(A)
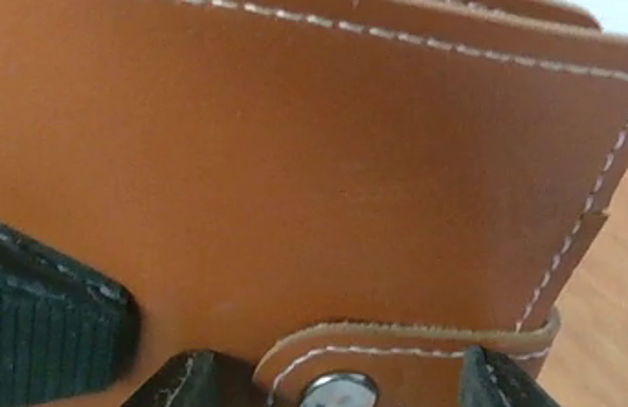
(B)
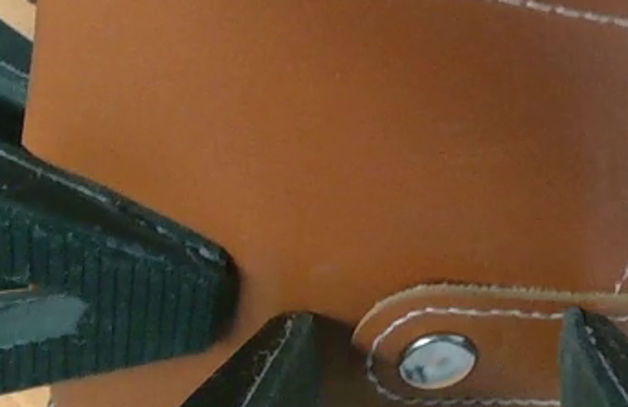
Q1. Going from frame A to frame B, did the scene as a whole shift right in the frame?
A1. Yes.

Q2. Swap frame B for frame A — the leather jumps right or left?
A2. Left.

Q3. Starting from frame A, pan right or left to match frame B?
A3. Left.

